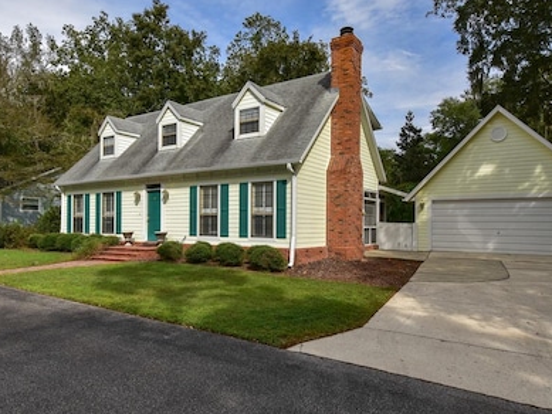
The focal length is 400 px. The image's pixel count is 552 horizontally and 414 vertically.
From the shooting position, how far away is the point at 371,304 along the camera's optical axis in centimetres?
725

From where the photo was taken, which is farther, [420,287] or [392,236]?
[392,236]

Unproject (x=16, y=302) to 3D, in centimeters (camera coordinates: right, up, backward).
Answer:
(-485, -180, -718)

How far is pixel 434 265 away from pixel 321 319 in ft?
23.9

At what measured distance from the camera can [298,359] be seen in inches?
178

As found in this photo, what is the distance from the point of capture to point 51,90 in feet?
102

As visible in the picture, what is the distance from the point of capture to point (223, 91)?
105ft

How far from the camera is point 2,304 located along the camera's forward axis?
707 centimetres

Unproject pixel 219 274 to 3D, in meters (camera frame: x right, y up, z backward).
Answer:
(-1.53, -1.82, -10.46)

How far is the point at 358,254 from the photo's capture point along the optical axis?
1337cm

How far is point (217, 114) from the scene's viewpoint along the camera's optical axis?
1689 cm

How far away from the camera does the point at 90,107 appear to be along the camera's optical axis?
3006 centimetres

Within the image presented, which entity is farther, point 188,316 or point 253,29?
point 253,29

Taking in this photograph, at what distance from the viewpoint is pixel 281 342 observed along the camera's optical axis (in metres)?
5.02

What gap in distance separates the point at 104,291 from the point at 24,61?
29674 mm

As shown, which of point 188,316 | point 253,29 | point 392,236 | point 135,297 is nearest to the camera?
point 188,316

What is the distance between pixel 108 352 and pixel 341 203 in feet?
31.1

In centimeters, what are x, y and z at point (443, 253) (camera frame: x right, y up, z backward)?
(656, -184, -1567)

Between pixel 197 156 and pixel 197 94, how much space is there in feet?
62.4

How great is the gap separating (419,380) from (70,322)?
4972mm

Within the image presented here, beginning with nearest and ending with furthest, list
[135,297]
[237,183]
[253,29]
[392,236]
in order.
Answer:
1. [135,297]
2. [237,183]
3. [392,236]
4. [253,29]

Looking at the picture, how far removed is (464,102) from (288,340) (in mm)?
35619

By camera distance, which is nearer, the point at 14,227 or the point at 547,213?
the point at 547,213
